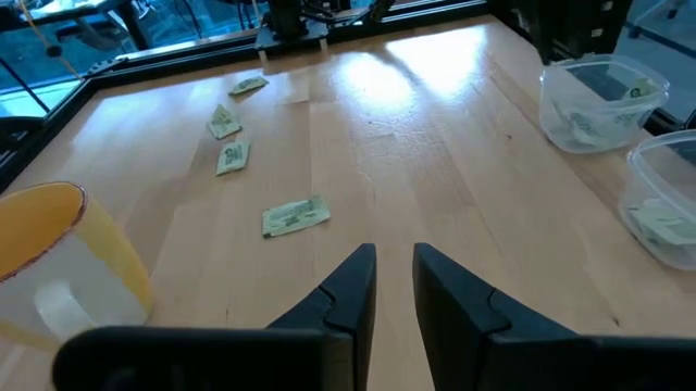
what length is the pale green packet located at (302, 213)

2.3 inches

